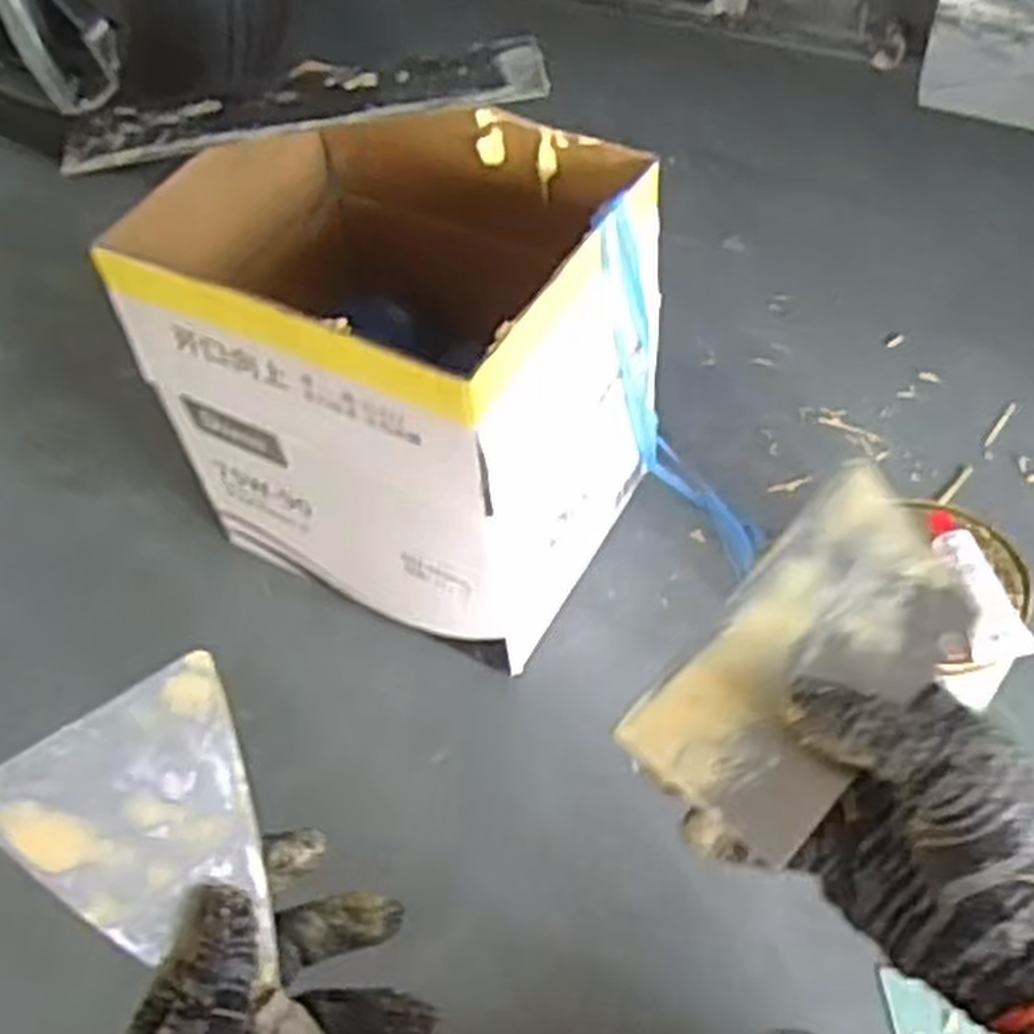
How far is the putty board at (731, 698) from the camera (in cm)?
39.0
